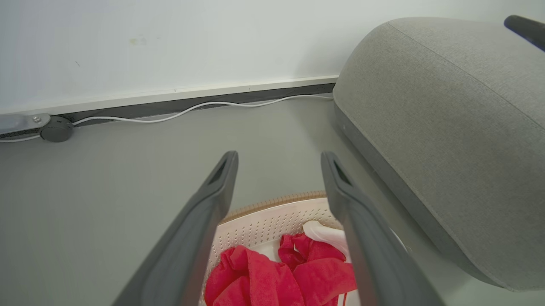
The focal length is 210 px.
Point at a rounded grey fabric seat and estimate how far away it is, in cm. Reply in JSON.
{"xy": [447, 127], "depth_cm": 34.5}
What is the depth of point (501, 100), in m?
0.29
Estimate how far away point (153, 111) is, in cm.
54.9
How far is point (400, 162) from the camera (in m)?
0.43
